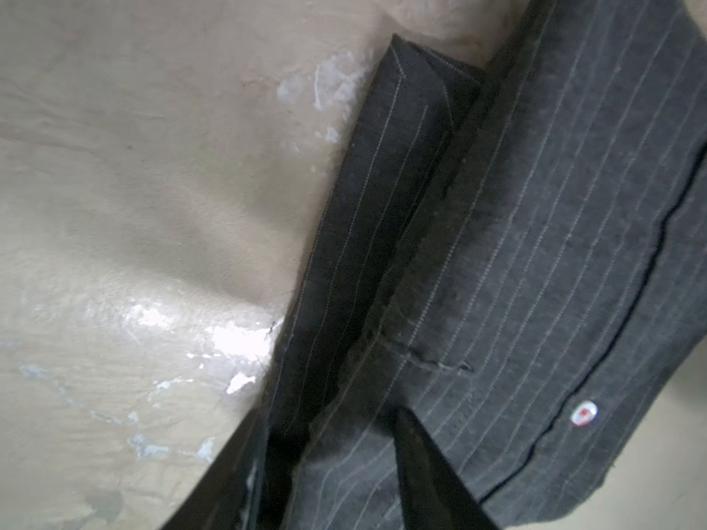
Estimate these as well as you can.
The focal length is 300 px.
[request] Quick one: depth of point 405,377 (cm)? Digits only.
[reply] 9.8
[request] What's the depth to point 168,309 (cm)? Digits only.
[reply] 11.4
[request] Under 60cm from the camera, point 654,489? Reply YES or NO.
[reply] YES.
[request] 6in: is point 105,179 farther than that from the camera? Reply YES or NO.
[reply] NO.
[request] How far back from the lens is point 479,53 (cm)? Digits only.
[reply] 12.1
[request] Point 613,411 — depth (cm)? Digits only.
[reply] 15.2
